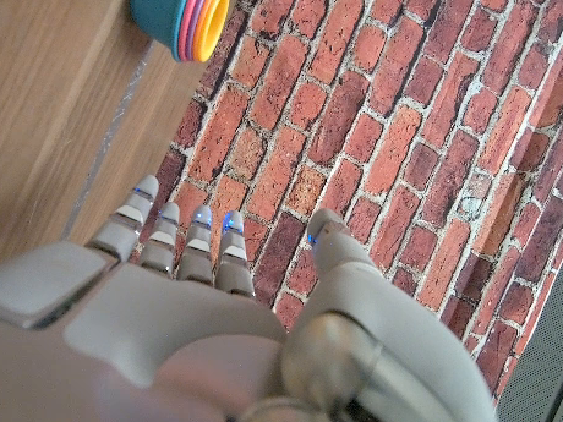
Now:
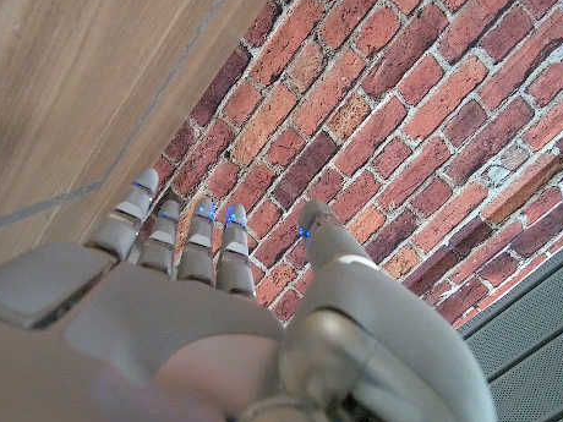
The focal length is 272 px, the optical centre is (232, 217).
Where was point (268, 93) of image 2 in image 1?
[214, 189]
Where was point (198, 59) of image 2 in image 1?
[117, 180]
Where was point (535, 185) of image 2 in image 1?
[510, 206]
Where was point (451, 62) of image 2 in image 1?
[385, 115]
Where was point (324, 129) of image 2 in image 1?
[285, 209]
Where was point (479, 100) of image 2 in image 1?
[425, 142]
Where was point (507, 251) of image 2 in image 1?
[515, 281]
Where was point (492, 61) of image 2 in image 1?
[422, 106]
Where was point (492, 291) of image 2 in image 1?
[521, 330]
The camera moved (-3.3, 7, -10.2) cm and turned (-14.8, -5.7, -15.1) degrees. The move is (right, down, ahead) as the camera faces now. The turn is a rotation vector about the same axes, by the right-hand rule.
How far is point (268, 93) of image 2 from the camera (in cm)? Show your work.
Same point in image 1: (214, 189)
Lens distortion: small, but non-square pixels can throw off triangulation
Depth ≈ 62.0 cm
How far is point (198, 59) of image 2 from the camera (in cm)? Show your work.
Same point in image 1: (117, 180)
Lens distortion: small, but non-square pixels can throw off triangulation
Depth ≈ 44.1 cm
